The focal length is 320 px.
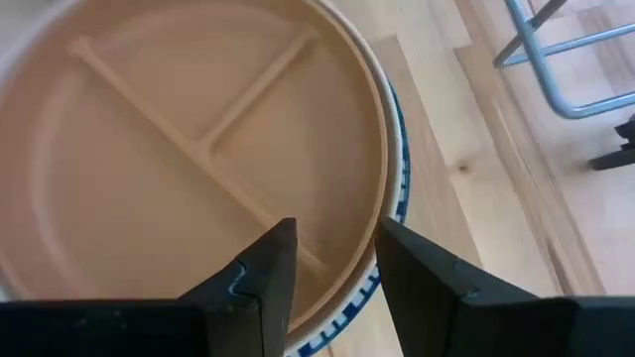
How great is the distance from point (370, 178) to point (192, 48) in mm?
116

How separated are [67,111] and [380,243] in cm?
17.1

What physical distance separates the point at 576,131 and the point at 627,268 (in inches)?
3.08

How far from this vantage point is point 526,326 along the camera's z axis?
0.04m

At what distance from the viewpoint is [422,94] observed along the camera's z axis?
0.639ft

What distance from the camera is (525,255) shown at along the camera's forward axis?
0.578 feet

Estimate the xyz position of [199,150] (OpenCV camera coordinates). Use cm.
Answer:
(-5.7, -1.3, 16.0)

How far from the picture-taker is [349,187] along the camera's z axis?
0.15 m

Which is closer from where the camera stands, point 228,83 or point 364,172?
point 364,172

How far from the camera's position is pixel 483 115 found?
0.625ft

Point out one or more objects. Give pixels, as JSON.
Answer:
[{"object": "blue-white striped dish", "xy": [397, 214]}]

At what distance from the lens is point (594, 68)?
0.19 m

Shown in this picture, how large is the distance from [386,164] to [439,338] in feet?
0.28

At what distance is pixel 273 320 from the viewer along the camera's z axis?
0.07m

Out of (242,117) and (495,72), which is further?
(495,72)

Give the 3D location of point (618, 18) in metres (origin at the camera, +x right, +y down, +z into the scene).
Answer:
(0.186, -0.096, 0.197)

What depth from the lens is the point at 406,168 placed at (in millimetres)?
150

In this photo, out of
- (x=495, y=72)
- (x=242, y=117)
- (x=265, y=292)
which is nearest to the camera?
(x=265, y=292)
